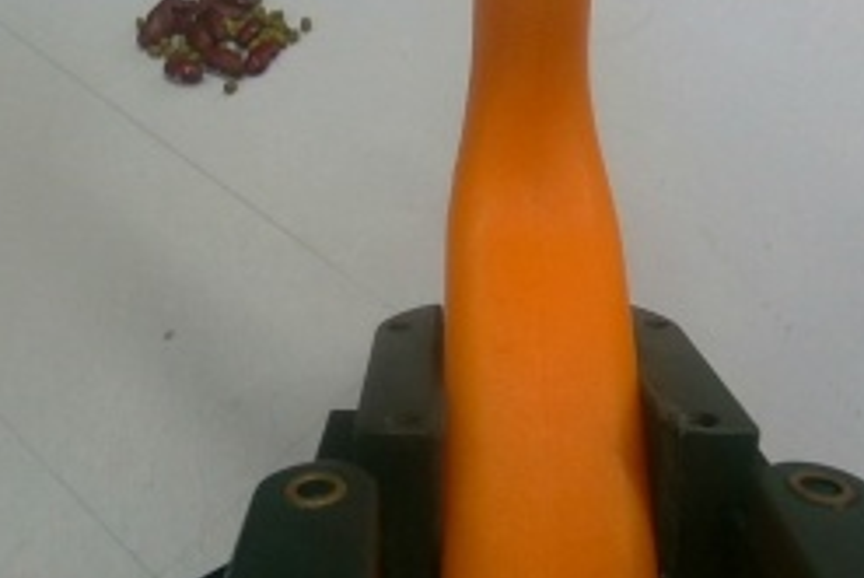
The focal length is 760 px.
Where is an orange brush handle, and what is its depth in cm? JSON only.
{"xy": [536, 257], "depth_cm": 9.5}
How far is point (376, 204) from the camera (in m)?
0.240
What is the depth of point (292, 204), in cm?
23.8
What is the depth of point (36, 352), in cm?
20.6
